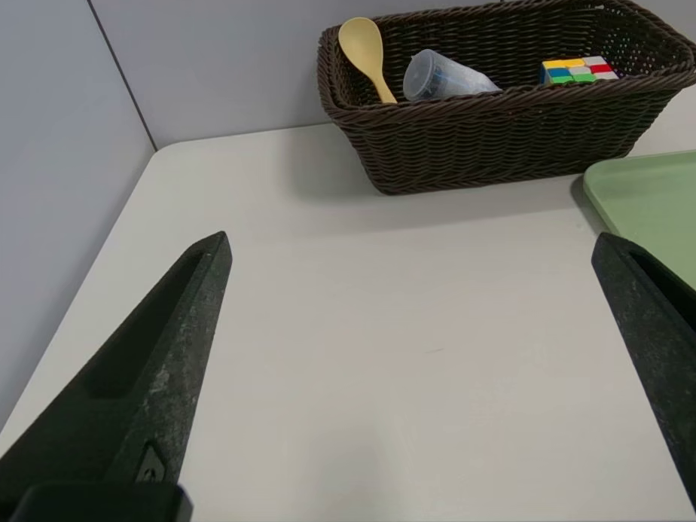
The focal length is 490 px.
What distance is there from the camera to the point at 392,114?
1.138 ft

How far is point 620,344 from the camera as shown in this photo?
294 mm

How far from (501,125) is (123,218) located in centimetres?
35.7

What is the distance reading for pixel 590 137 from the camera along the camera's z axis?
1.270ft

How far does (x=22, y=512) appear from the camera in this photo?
0.06 meters

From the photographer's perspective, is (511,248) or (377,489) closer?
(377,489)

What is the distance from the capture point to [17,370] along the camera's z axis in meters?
0.35

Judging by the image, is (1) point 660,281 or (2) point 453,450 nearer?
(1) point 660,281

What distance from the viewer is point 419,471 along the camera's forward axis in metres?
0.26

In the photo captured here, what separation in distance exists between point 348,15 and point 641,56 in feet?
0.91

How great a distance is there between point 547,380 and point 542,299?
65mm

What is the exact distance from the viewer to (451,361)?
0.30 meters

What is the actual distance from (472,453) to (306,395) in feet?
0.34

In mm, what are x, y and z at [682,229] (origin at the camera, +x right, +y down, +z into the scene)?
(253, -24, 355)

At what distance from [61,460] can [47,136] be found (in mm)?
418

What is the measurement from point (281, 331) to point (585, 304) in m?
0.21

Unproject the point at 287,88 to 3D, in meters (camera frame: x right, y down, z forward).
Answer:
(-0.066, -0.190, 0.537)

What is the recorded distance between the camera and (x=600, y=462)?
0.803ft

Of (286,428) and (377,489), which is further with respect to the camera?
(286,428)

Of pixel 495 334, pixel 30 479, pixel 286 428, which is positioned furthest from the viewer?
pixel 495 334

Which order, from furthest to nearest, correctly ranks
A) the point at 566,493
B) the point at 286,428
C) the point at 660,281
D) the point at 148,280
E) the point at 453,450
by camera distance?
the point at 148,280 → the point at 286,428 → the point at 453,450 → the point at 566,493 → the point at 660,281

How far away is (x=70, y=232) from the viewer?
424 millimetres

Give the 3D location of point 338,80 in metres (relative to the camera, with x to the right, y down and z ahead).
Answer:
(-0.008, -0.159, 0.428)
